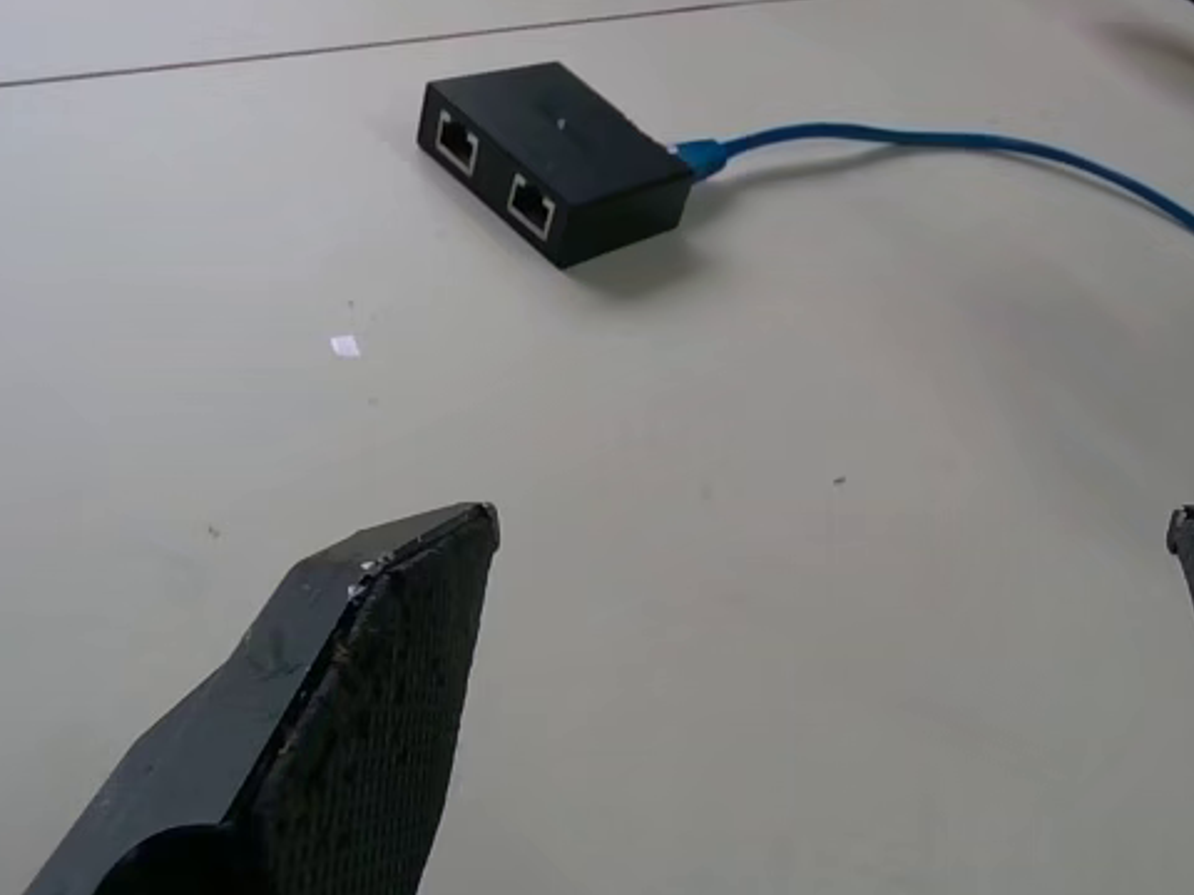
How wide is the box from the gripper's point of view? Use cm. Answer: 6.3
